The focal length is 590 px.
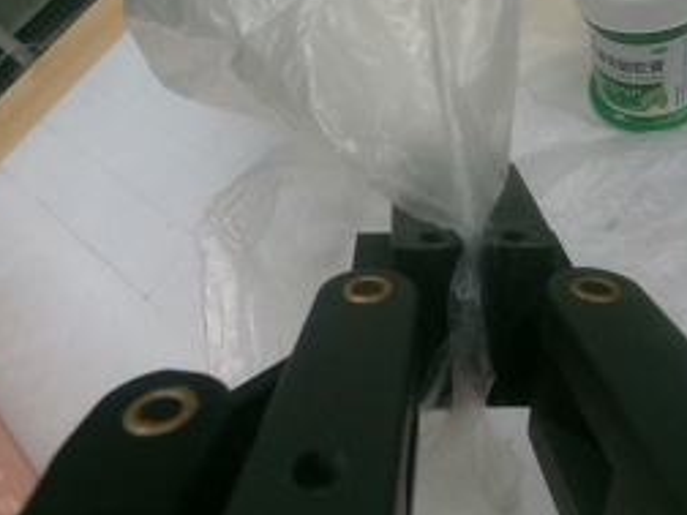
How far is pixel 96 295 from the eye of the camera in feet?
0.816

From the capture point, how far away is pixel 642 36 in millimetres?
142

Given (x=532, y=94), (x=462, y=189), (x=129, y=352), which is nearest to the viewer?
(x=462, y=189)

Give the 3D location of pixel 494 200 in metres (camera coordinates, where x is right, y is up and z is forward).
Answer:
(0.027, 0.010, 0.104)

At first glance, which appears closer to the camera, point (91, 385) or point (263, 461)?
point (263, 461)

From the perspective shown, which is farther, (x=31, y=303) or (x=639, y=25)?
(x=31, y=303)

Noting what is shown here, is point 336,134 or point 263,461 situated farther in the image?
point 336,134

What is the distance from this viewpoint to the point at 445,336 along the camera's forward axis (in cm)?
9.3

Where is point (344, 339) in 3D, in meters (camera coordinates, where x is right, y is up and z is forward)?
(0.000, -0.010, 0.071)

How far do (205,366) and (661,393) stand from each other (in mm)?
172

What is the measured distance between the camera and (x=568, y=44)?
0.202m

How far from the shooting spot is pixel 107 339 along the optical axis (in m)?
0.235

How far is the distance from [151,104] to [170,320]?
0.399 ft

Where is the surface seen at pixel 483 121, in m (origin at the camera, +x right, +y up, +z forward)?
(0.027, 0.026, 0.111)

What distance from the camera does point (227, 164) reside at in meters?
0.252

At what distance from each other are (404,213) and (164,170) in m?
0.186

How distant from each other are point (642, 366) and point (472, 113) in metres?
0.064

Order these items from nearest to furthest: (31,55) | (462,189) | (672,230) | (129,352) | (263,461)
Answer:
(263,461) < (462,189) < (672,230) < (129,352) < (31,55)

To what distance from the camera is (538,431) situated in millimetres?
87

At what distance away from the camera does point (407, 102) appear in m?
0.118

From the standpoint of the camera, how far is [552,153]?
0.186 m

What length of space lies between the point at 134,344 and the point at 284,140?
9.6 centimetres

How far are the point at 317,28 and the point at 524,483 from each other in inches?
4.72
